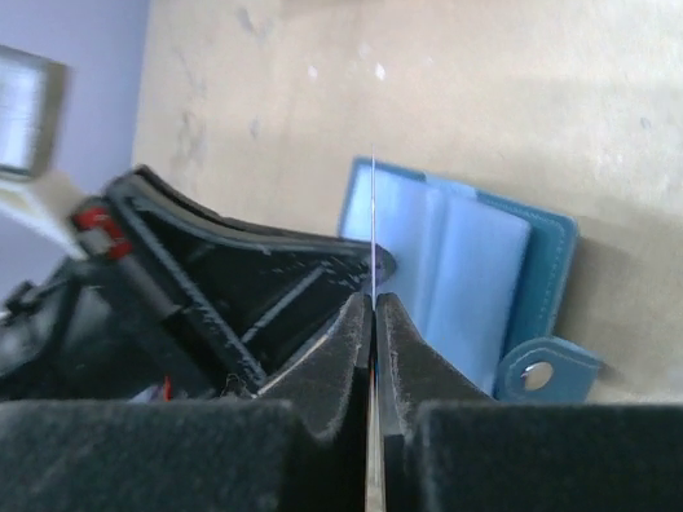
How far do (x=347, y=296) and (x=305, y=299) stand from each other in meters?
0.02

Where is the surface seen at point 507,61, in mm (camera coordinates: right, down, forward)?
(69, -81, 226)

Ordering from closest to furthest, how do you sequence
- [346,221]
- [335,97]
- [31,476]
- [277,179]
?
[31,476], [346,221], [335,97], [277,179]

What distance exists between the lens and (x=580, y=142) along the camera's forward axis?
198 mm

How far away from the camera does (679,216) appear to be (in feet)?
0.55

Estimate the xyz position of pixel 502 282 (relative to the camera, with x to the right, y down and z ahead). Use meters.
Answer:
(0.060, 0.010, 0.207)

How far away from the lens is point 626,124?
184 millimetres

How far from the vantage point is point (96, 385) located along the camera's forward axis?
223 mm

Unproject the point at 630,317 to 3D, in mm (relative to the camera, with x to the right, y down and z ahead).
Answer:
(97, 21, 182)

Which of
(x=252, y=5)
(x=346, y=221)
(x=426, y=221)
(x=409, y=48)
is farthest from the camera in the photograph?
(x=252, y=5)

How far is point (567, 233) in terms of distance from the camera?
0.609 feet

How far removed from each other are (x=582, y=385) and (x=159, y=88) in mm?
565

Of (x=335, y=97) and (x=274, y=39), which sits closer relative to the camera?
(x=335, y=97)

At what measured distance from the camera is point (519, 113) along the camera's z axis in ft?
0.73

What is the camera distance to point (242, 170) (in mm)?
438

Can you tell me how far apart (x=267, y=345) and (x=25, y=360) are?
0.294 feet

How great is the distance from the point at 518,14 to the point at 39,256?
0.70 metres

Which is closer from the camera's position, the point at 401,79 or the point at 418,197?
the point at 418,197

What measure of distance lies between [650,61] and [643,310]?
83mm

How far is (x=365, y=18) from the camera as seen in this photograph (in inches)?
12.19

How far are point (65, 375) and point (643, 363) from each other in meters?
0.21

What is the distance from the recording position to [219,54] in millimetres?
484

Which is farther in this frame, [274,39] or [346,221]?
[274,39]
